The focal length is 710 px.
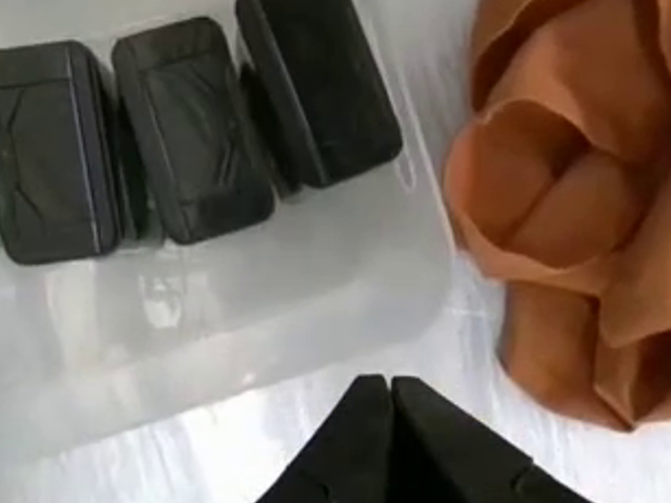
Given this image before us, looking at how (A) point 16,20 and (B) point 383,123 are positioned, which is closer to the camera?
(B) point 383,123

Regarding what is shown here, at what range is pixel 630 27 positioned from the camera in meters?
0.253

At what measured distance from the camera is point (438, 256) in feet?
0.948

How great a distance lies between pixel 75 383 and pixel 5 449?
3.8 cm

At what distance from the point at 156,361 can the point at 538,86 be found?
0.569ft

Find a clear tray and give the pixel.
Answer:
(162,361)

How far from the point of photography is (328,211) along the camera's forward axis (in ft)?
0.929

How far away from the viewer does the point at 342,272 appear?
0.285 m

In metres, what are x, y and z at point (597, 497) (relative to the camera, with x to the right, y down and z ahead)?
(0.113, 0.106, 0.302)

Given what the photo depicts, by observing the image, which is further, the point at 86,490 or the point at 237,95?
the point at 86,490

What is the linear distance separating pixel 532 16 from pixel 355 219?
3.83 inches

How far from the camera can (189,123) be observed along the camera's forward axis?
0.630 ft

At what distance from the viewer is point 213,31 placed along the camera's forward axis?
193 millimetres

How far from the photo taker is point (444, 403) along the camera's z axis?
9.4 centimetres

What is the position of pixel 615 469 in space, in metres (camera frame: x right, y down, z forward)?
(0.120, 0.094, 0.302)

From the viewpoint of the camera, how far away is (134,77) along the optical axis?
19.1 cm

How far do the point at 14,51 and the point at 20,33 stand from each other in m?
0.094
